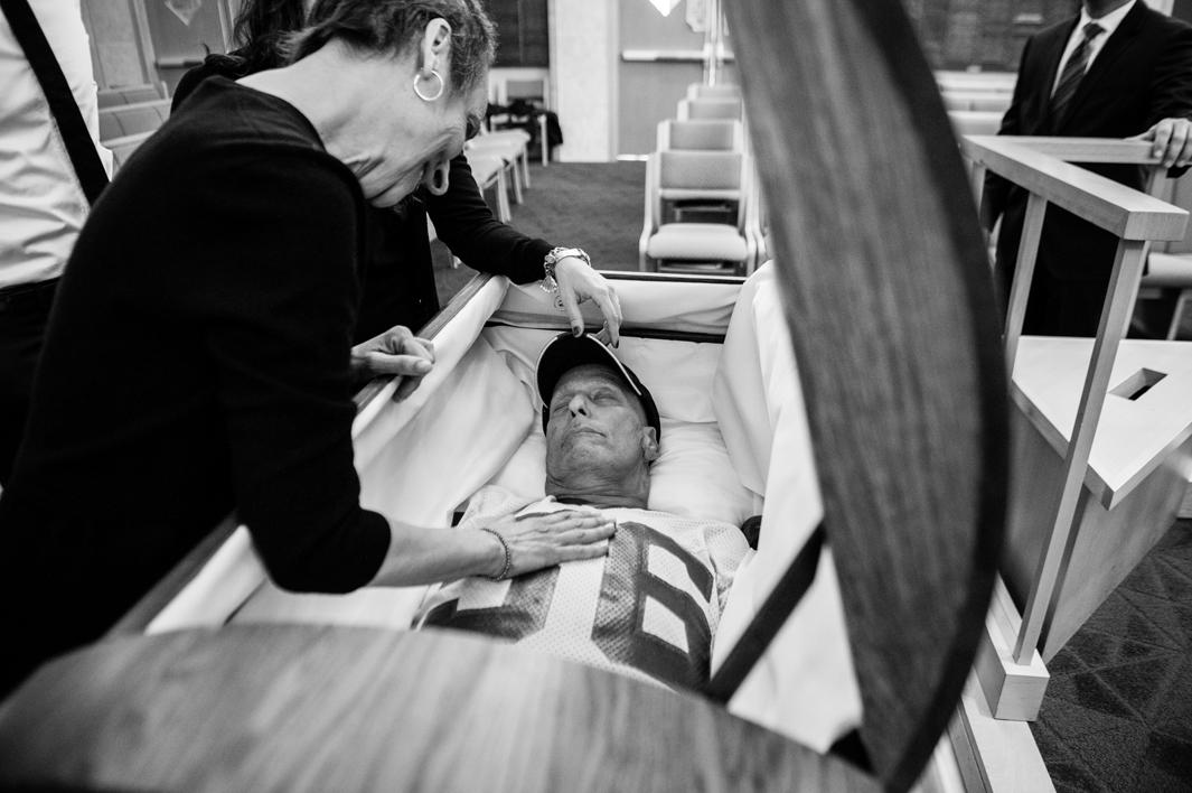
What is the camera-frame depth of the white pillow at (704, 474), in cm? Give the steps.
Opposite edges: (649, 499), (759, 500)
Actual size across the line of sight ≈ 28.6 cm
Size in the image = sqrt((759 - 649)^2 + (500 - 499)^2) = 110 px
Focal length ≈ 730 px
Distance = focal length * actual size / size in the image = 730 * 28.6 / 110 = 189.8 cm
